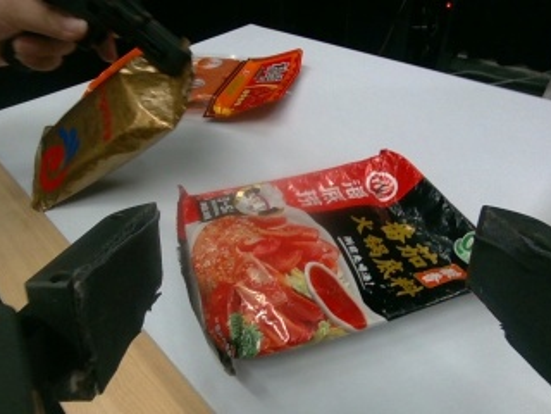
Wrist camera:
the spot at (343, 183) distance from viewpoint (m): 0.31
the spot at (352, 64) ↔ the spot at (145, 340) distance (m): 0.48
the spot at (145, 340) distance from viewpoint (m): 0.24
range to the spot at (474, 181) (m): 0.34
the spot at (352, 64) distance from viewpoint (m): 0.56
